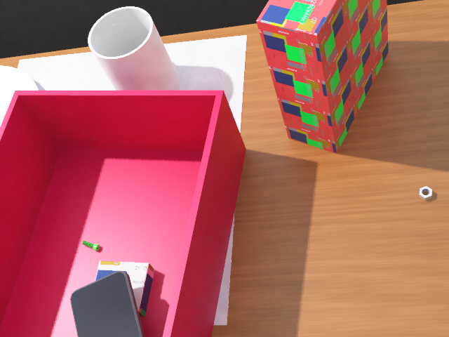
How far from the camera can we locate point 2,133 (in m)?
0.734

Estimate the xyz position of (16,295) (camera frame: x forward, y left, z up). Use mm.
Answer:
(758, 246, -150)

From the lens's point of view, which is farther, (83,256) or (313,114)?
(83,256)

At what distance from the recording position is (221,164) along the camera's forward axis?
2.273 ft

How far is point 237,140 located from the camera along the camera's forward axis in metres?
0.752

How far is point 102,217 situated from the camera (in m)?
0.785

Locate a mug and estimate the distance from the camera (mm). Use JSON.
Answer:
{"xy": [137, 63], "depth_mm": 776}

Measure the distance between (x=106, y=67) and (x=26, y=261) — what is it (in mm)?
256

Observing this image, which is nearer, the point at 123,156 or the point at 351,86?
the point at 351,86

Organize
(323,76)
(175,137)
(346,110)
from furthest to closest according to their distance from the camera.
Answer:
(175,137), (346,110), (323,76)

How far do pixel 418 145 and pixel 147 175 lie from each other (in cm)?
32.8

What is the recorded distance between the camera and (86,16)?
46.38 inches

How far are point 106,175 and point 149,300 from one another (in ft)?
0.599

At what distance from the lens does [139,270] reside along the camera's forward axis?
0.712 metres

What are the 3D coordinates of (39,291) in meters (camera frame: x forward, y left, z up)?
(0.754, 0.217, -0.144)

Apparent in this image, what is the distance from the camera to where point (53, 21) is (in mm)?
1193

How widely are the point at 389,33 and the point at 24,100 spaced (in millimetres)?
466

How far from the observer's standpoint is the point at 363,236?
0.697 meters
